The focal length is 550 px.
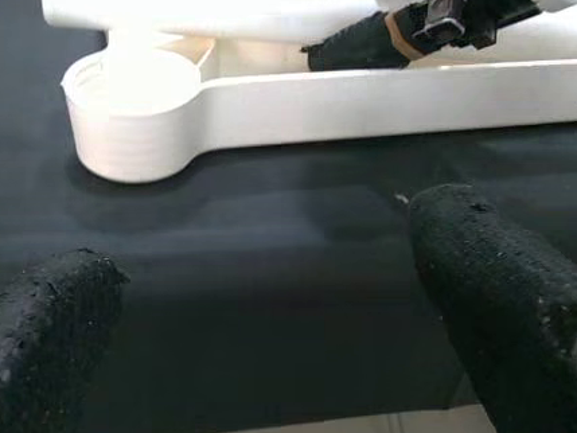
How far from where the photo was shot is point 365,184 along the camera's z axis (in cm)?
28.0

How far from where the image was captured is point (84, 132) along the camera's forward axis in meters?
0.244

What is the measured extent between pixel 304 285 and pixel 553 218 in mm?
131

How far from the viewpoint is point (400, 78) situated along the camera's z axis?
0.920 feet

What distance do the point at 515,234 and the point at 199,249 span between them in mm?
170

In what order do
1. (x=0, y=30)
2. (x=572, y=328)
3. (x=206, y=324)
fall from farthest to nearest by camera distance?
(x=0, y=30) → (x=206, y=324) → (x=572, y=328)

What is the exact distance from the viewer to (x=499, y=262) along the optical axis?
0.254 ft

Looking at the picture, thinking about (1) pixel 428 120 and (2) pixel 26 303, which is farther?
(1) pixel 428 120

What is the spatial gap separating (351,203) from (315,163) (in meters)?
0.034

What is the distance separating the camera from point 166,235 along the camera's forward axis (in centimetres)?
23.7

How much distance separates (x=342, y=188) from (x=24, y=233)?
149 mm

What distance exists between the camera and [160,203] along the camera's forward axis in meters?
0.252

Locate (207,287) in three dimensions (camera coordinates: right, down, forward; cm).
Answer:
(-3.4, 3.0, 23.0)

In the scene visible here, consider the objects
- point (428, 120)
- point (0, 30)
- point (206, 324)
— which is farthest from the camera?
point (0, 30)

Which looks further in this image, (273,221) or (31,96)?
(31,96)

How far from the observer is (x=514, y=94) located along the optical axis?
1.029 ft

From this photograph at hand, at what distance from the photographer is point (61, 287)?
0.260ft

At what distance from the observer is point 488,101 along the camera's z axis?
0.311m

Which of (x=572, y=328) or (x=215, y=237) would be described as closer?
(x=572, y=328)

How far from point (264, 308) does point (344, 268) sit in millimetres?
39

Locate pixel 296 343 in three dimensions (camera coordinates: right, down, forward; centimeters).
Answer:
(0.4, 5.7, 24.9)

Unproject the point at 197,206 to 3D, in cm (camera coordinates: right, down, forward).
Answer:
(-4.2, -0.4, 25.3)

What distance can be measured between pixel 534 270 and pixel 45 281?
68 millimetres
